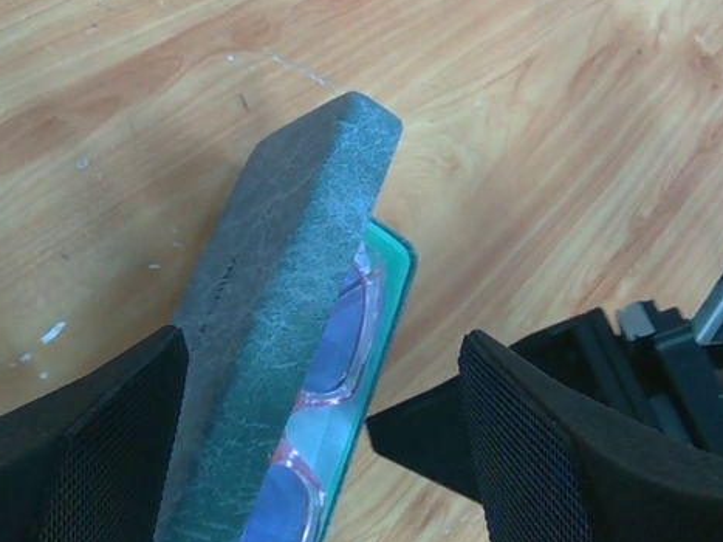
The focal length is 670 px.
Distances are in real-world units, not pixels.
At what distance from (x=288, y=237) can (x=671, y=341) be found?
101 mm

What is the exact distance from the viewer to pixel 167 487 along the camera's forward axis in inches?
5.59

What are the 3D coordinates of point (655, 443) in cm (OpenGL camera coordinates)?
(3.8, -2.2, -8.9)

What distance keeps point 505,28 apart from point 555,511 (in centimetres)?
29.0

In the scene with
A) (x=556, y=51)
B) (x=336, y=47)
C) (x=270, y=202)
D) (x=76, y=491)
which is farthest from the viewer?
(x=556, y=51)

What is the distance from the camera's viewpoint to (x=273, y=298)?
151 millimetres

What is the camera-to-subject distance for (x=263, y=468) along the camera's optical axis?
5.84 inches

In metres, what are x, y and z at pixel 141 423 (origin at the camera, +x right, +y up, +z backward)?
(-0.038, -0.027, -0.115)

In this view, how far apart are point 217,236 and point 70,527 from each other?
134 mm

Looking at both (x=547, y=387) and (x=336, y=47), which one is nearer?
(x=547, y=387)

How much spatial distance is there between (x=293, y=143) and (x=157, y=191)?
0.200ft

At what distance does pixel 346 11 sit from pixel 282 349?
0.177 meters

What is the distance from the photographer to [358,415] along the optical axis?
238 millimetres

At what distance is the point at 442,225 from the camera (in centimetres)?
29.9

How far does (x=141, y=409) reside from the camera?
0.376 feet

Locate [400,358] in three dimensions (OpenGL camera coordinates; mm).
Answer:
(15, -36, -280)

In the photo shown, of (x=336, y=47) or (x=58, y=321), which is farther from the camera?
(x=336, y=47)

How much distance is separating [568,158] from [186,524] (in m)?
0.284

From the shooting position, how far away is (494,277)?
31.6 centimetres

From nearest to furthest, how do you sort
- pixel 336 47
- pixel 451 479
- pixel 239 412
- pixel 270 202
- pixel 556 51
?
1. pixel 239 412
2. pixel 270 202
3. pixel 451 479
4. pixel 336 47
5. pixel 556 51

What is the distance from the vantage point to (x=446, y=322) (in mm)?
296

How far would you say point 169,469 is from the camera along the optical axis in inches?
5.76

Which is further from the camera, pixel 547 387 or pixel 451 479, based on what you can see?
pixel 451 479
